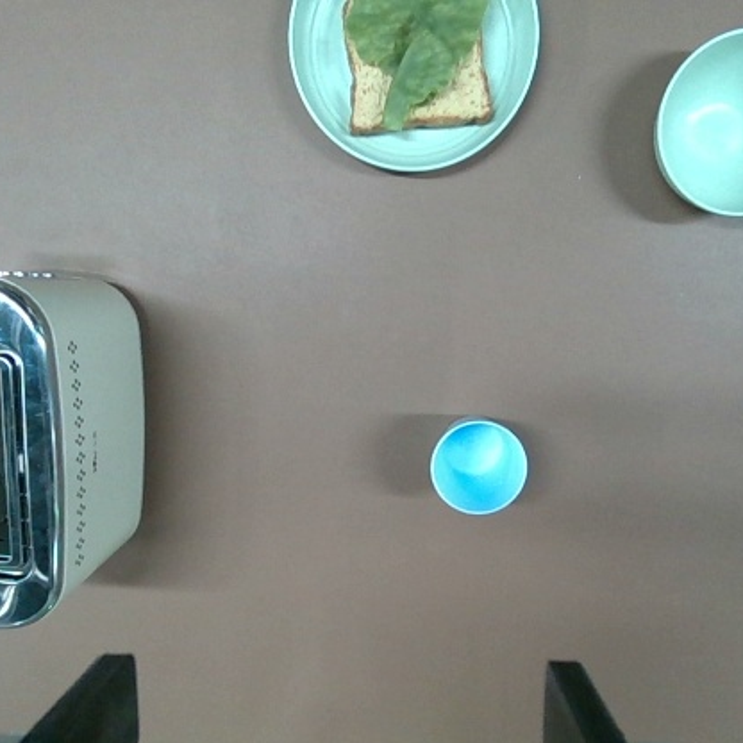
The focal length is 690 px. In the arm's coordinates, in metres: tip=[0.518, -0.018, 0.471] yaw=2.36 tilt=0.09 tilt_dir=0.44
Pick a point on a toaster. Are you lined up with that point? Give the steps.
Toaster: at (25, 358)
Where the gripper would land: (390, 415)
Gap right in the image ≈ -0.237 m
Gap up in the image ≈ 0.067 m
Image right, in the arm's axes = (cos(yaw), sin(yaw)) = (cos(2.36), sin(2.36)) = (-0.710, 0.704)
Image up, in the arm's axes = (-sin(yaw), cos(yaw)) = (-0.704, -0.710)
Move = gap right × image right + gap up × image up = -0.237 × (-0.710, 0.704) + 0.067 × (-0.704, -0.710) = (0.121, -0.214) m
Target = tip + move = (0.518, -0.018) + (0.121, -0.214) = (0.639, -0.232) m
Distance to move = √(0.121² + (-0.214)²) = 0.246 m
Lined up (within 0.02 m)? 0.246 ≥ 0.02, so no
